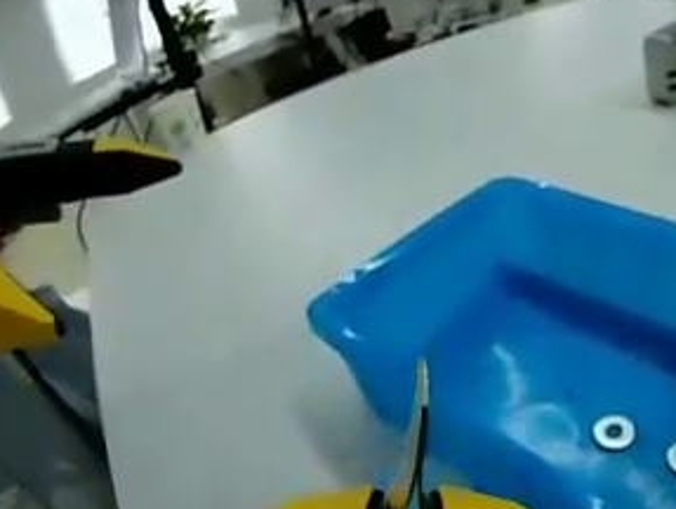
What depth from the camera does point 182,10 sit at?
108.85 inches

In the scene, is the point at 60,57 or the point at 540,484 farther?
the point at 60,57

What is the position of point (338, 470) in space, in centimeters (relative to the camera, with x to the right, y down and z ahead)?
(-0.2, 8.5, 18.4)

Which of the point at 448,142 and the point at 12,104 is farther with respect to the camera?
the point at 12,104

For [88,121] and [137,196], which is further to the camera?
[88,121]

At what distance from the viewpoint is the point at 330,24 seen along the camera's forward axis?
2.020 m

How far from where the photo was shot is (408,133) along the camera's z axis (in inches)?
18.29

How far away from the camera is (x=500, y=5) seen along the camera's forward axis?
2024 mm

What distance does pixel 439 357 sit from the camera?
21.4 centimetres

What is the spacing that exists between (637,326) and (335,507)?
158 mm

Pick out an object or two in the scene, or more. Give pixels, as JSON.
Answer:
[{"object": "tweezers", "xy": [418, 432]}]

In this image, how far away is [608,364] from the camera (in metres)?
0.177

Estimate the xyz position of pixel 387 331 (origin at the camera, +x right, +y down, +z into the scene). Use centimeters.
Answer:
(2.1, 3.3, 21.0)

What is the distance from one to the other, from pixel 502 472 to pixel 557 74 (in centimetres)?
50.6

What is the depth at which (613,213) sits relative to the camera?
0.179 metres

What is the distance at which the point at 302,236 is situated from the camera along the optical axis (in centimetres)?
35.3

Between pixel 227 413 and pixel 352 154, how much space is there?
0.967 ft

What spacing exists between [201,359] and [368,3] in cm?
202.2
